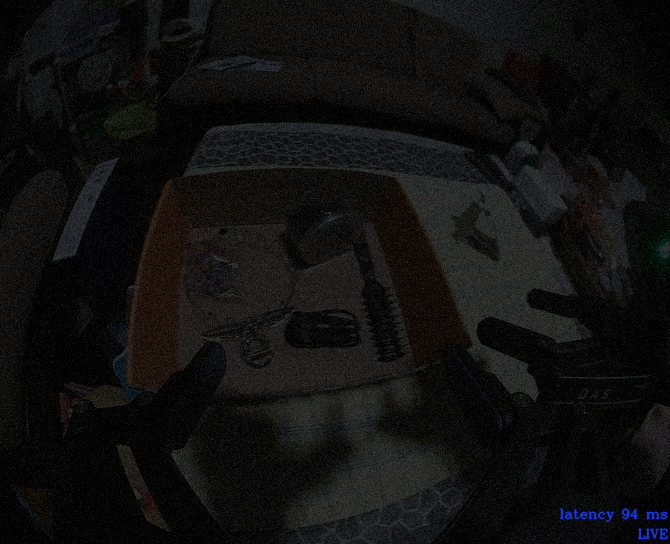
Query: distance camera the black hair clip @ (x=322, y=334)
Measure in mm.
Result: 263 millimetres
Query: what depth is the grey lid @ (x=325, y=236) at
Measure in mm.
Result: 288 millimetres
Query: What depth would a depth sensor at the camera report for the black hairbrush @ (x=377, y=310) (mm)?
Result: 307 millimetres
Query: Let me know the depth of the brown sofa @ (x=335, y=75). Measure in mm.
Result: 908 millimetres
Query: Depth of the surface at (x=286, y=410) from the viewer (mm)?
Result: 234 millimetres
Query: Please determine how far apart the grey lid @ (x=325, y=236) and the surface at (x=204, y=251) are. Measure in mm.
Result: 148 millimetres
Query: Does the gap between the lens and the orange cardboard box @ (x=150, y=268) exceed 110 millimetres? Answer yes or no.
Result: Yes
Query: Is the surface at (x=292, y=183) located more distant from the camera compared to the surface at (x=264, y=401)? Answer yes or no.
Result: Yes
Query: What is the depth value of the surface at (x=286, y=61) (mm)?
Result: 950 millimetres
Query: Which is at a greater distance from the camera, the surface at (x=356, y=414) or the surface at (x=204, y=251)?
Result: The surface at (x=204, y=251)
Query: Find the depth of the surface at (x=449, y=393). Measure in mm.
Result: 268 millimetres
